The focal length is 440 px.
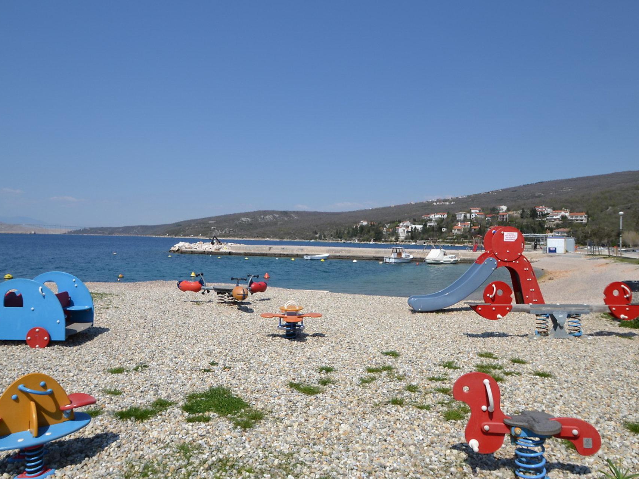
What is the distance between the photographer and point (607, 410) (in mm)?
6833

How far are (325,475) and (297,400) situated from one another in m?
2.30

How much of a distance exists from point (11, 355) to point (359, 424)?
812 cm

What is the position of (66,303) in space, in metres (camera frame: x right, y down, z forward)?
(-6.66, 1.70, 11.84)

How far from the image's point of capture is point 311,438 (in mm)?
5911

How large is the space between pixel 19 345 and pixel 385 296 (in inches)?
676

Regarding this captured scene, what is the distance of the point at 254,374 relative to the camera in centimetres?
874

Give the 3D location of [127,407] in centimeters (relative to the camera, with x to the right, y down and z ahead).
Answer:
(-294, 257, 691)

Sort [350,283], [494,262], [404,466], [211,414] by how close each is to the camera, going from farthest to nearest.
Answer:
[350,283] > [494,262] > [211,414] > [404,466]

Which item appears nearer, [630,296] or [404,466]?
[404,466]

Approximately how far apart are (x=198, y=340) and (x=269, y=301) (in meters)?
8.45

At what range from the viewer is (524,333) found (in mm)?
12770

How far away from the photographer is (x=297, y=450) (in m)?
5.57

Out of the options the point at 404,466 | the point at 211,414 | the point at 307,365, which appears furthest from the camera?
the point at 307,365

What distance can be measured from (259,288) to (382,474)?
1379 centimetres

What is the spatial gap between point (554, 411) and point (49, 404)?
22.6 feet

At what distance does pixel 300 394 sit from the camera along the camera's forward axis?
7590 millimetres

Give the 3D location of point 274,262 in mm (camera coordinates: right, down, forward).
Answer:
(-6228, 3255, 62078)

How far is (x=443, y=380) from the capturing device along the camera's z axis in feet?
27.4

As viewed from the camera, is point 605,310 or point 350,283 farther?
point 350,283

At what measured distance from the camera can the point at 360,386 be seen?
803cm

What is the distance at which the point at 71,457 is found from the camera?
541 cm

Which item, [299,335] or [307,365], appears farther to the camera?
[299,335]
